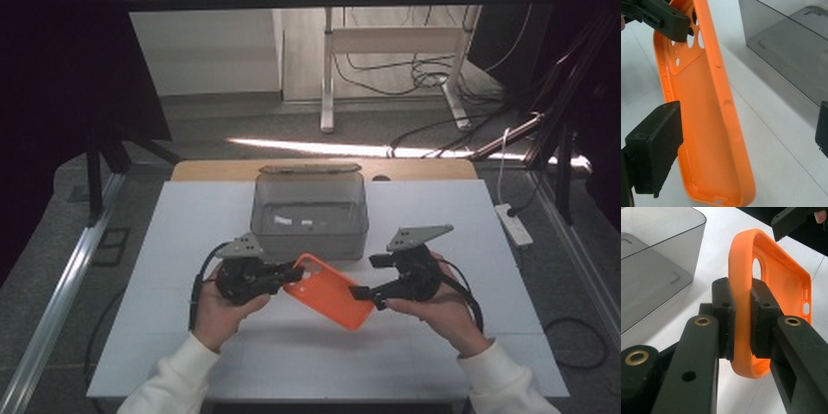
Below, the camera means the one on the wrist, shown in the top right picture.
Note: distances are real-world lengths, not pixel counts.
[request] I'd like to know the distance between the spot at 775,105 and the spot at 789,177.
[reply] 9.2 cm
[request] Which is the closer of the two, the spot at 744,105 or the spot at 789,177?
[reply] The spot at 789,177
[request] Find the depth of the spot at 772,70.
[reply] 28.3 cm
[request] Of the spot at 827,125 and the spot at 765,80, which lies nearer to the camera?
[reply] The spot at 827,125
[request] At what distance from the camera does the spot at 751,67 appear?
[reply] 29.5 cm
